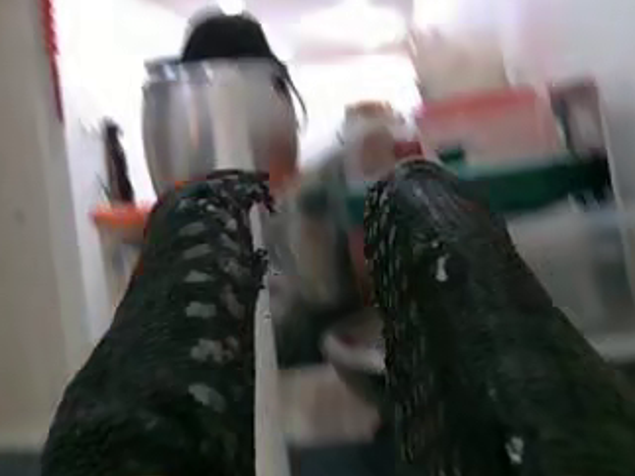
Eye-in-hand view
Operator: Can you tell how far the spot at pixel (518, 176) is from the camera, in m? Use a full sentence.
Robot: The spot at pixel (518, 176) is at a depth of 0.888 m.
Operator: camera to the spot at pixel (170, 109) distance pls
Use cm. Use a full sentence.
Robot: The spot at pixel (170, 109) lies at roughly 138.3 cm from the camera.
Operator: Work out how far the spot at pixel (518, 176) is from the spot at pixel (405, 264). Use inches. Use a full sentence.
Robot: The real-world distance between the spot at pixel (518, 176) and the spot at pixel (405, 264) is approximately 32.8 in.
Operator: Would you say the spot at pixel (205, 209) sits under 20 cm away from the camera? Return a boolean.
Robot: True
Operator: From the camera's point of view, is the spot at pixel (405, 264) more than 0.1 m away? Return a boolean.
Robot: False
